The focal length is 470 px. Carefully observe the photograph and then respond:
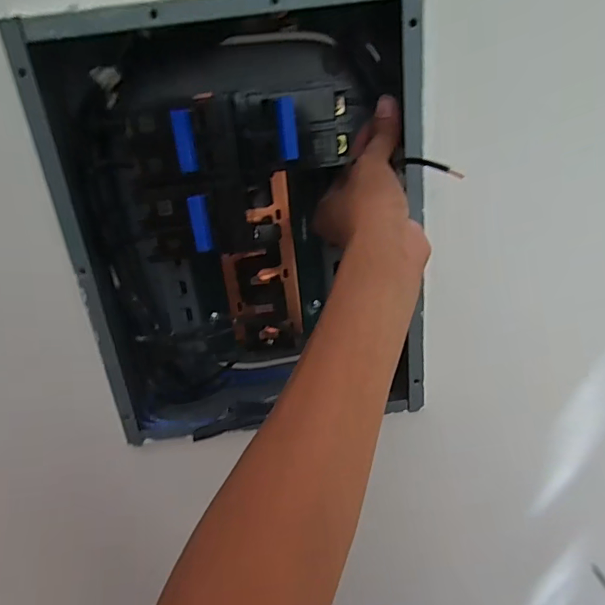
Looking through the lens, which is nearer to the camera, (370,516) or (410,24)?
(410,24)

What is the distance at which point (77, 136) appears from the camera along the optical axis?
0.351m

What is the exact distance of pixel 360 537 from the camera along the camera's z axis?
1287 mm

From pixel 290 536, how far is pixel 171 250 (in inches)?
8.24

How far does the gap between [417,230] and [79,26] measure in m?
0.234

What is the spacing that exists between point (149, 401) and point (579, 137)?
871mm

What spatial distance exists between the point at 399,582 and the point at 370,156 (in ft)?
4.283

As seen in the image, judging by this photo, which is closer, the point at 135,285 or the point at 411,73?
the point at 411,73

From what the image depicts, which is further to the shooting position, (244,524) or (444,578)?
(444,578)

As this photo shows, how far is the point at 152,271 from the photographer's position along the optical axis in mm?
401

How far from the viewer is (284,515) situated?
0.216m

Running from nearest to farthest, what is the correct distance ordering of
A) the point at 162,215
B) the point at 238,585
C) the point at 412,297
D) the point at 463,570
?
the point at 238,585 → the point at 412,297 → the point at 162,215 → the point at 463,570

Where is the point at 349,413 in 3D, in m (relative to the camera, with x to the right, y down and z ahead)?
(0.024, 0.059, 0.246)

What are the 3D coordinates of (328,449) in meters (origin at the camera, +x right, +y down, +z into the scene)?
(0.013, 0.074, 0.234)

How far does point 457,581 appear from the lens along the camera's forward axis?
4.065 ft

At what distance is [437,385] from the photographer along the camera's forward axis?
3.876 ft

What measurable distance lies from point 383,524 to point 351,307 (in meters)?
1.212

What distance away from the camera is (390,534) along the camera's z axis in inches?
51.16

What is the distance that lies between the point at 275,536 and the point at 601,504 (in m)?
2.202

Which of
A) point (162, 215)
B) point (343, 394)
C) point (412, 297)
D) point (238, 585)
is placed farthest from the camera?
point (162, 215)

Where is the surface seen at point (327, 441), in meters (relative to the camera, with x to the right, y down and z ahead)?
(0.013, 0.071, 0.236)

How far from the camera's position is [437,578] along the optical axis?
1259 millimetres

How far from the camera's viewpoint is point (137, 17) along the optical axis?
0.964ft
